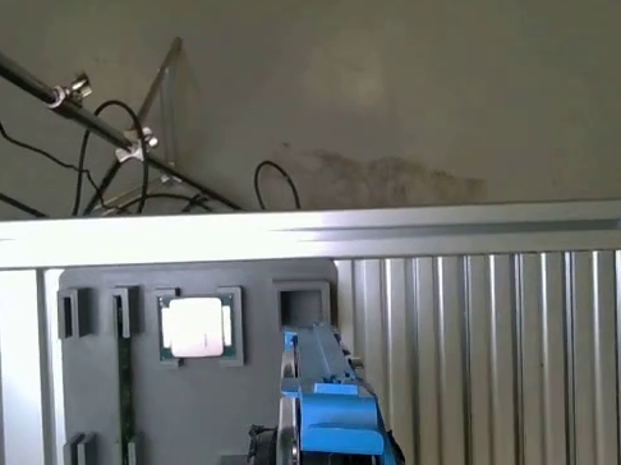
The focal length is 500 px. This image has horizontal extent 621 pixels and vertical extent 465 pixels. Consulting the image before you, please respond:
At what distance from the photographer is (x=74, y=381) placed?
35.8 centimetres

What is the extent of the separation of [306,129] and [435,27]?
0.403 metres

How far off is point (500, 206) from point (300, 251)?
15.6 centimetres

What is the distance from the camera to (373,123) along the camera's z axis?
1.231m

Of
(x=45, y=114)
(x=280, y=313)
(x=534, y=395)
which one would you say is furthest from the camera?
(x=45, y=114)

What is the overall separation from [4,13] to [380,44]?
0.917 metres

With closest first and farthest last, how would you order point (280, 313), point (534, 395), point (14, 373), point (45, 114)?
1. point (280, 313)
2. point (14, 373)
3. point (534, 395)
4. point (45, 114)

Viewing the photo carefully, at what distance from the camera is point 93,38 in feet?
3.929

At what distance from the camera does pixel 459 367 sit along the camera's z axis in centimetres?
38.6

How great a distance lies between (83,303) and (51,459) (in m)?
0.128

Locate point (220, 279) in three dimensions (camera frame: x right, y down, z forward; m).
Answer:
(-0.067, 0.035, 0.370)

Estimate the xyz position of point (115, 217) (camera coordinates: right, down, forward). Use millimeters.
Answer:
(-148, -11, 374)

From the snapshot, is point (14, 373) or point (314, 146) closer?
point (14, 373)

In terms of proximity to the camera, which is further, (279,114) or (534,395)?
(279,114)

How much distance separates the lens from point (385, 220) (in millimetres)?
386

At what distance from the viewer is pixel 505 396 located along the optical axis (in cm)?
38.8

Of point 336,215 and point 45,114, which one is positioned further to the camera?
point 45,114

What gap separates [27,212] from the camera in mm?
1182

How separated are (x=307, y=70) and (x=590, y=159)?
72.0 cm

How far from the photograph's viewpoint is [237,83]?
1210 millimetres

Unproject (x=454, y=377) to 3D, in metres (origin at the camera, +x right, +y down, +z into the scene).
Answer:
(0.110, 0.111, 0.386)

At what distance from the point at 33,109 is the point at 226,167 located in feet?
1.638

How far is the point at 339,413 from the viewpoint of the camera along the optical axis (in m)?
0.105
